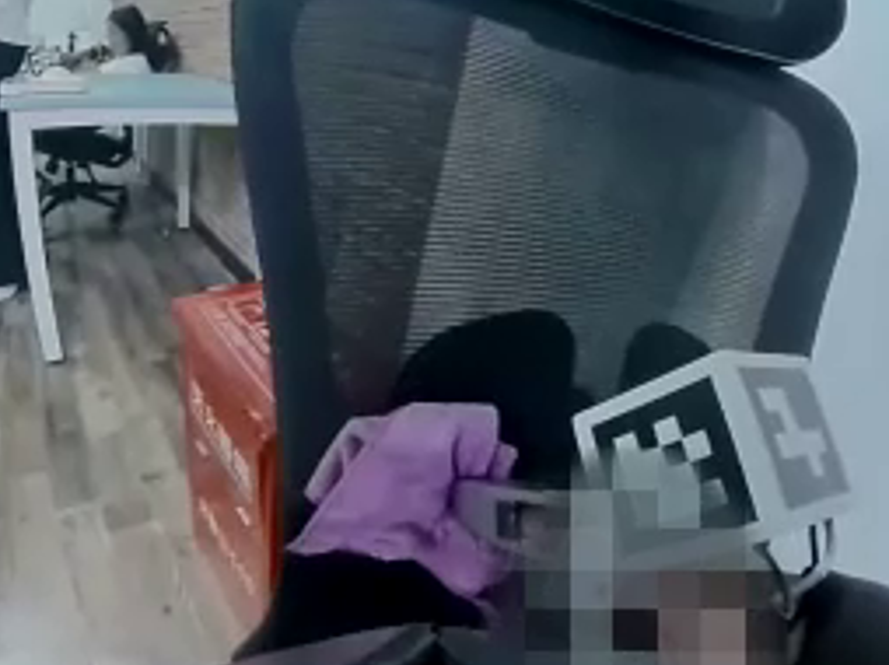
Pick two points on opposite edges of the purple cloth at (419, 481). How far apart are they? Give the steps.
Real size ≈ 9.7 cm
Endpoints: (399, 558), (440, 403)
Apparent size = √((440 − 399)² + (558 − 403)²) = 160 px
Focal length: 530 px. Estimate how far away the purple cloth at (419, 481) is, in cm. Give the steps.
Depth = focal length × real size / apparent size = 530 × 9.7 / 160 = 32.1 cm
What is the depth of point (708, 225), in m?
0.397
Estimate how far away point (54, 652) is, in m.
0.720
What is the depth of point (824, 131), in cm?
39.7
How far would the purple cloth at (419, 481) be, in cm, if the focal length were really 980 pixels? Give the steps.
Depth = focal length × real size / apparent size = 980 × 9.7 / 160 = 59.4 cm
